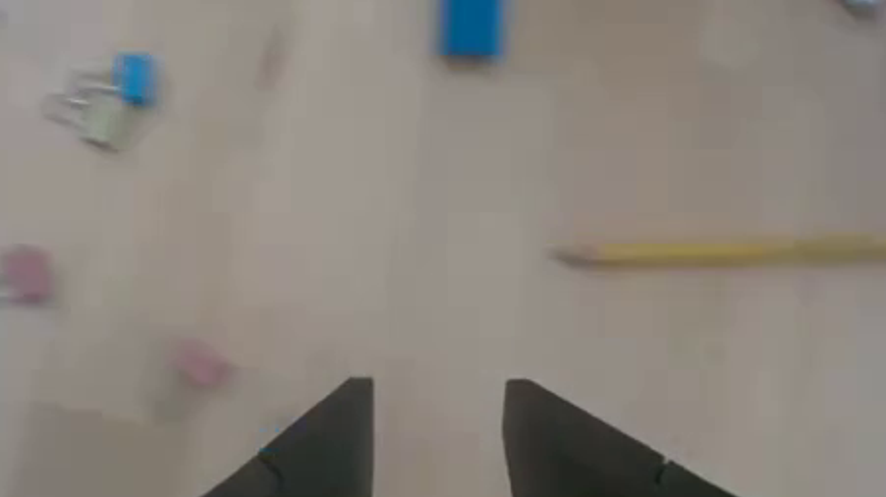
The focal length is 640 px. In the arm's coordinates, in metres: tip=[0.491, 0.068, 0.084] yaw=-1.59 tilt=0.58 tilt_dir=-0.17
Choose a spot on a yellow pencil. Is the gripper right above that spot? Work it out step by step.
Yellow pencil: at (778, 252)
Where the gripper would land: (388, 436)
Gap right in the picture ≈ 0.130 m
Gap up in the picture ≈ 0.061 m
Picture right, in the arm's axes = (cos(yaw), sin(yaw)) = (cos(-1.59), sin(-1.59)) = (-0.019, -1.000)
Picture up, in the arm's axes = (-sin(yaw), cos(yaw)) = (1.000, -0.019)
Move = gap right · picture right + gap up · picture up = 0.130 · (-0.019, -1.000) + 0.061 · (1.000, -0.019) = (0.059, -0.131) m
Target = tip + move = (0.491, 0.068) + (0.059, -0.131) = (0.550, -0.063) m
Length of the move = √(0.059² + (-0.131)²) = 0.144 m
Lined up (within 0.02 m)? 0.144 ≥ 0.02, so no
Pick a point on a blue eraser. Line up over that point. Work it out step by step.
Blue eraser: at (472, 6)
Where the gripper would land: (388, 436)
Gap right in the picture ≈ 0.026 m
Gap up in the picture ≈ 0.139 m
Picture right, in the arm's axes = (cos(yaw), sin(yaw)) = (cos(-1.59), sin(-1.59)) = (-0.019, -1.000)
Picture up, in the arm's axes = (-sin(yaw), cos(yaw)) = (1.000, -0.019)
Move = gap right · picture right + gap up · picture up = 0.026 · (-0.019, -1.000) + 0.139 · (1.000, -0.019) = (0.139, -0.029) m
Target = tip + move = (0.491, 0.068) + (0.139, -0.029) = (0.630, 0.039) m
Length of the move = √(0.139² + (-0.029)²) = 0.142 m
Lined up to begin with (within 0.02 m)? 0.142 ≥ 0.02, so no
